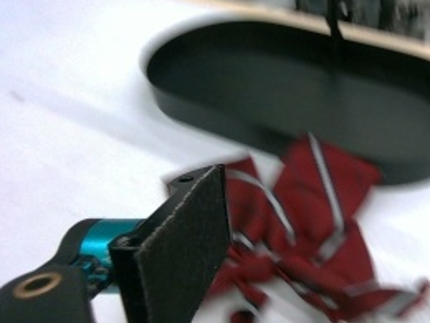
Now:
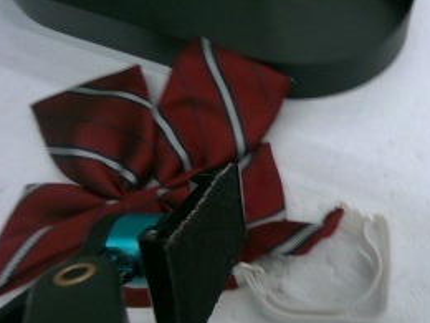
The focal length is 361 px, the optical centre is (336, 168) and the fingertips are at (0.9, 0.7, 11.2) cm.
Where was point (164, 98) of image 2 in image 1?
[276, 181]
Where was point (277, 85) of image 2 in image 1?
[369, 175]
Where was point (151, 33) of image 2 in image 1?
[261, 128]
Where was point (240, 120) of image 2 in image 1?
[339, 202]
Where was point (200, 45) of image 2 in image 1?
[308, 139]
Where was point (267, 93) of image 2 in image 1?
[361, 182]
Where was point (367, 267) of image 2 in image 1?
out of view
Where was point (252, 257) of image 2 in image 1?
[351, 316]
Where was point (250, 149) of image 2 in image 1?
[345, 228]
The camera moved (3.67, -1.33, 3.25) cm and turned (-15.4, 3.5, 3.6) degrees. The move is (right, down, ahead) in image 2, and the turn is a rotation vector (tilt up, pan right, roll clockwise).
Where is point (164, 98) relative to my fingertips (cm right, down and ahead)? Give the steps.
Match in image 1: (276, 181)
Lens distortion: small
Corrected for the turn = (276, 181) rotated by (15.4, -3.5, -3.6) degrees = (249, 87)
Shift in x = 249 - 164 = 85 px
Pixels from centre = 249 - 336 = -87 px
Depth = (focal length · move right - pixels from centre · move ahead) / shift = (361 · 3.67 - (-87) · 3.25) / 85 = (1324.87 - (-282.75)) / 85 = 1607.62 / 85 = 18.9 cm
Right of the camera = (x - centre x) · depth / focal length = (164 - 336) · 18.9 / 361 = -9.0 cm
Down from the camera = (y - centre y) · depth / focal length = (98 - 168) · 18.9 / 361 = -3.7 cm
Offset = (right, down, depth) - fingertips = (-9.0, -3.7, 18.9) - (0.9, 0.7, 11.2) = (-9.9, -4.4, 7.7) cm
Would closing now pinch that exact spot? no
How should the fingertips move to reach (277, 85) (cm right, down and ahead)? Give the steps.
Match in image 1: (369, 175)
Lens distortion: small
Corrected for the turn = (369, 175) rotated by (15.4, -3.5, -3.6) degrees = (345, 75)
Shift in x = 345 - 277 = 68 px
Pixels from centre = 345 - 336 = 9 px
Depth = (focal length · move right - pixels from centre · move ahead) / shift = (361 · 3.67 - 9 · 3.25) / 68 = (1324.87 - 29.25) / 68 = 1295.62 / 68 = 19.1 cm
Right of the camera = (x - centre x) · depth / focal length = (277 - 336) · 19.1 / 361 = -3.1 cm
Down from the camera = (y - centre y) · depth / focal length = (85 - 168) · 19.1 / 361 = -4.4 cm
Offset = (right, down, depth) - fingertips = (-3.1, -4.4, 19.1) - (0.9, 0.7, 11.2) = (-4.0, -5.1, 7.9) cm
Would closing now pinch that exact spot? no
